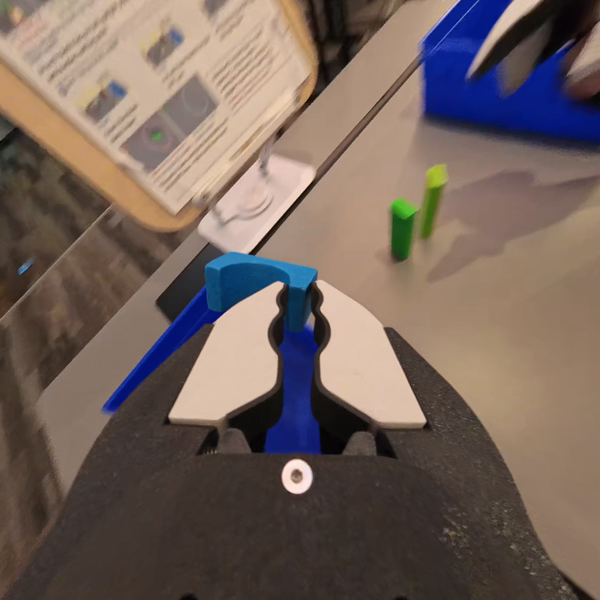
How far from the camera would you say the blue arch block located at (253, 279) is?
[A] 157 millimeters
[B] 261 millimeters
A
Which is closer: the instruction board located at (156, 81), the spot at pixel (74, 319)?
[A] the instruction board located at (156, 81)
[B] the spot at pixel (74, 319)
A
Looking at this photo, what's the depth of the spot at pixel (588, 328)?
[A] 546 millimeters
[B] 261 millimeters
B
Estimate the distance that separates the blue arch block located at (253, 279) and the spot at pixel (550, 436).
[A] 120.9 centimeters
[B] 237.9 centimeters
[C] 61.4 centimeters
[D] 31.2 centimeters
D
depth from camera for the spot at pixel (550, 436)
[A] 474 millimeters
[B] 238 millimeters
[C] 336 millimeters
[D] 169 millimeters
B
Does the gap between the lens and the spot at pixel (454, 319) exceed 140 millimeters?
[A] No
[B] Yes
B
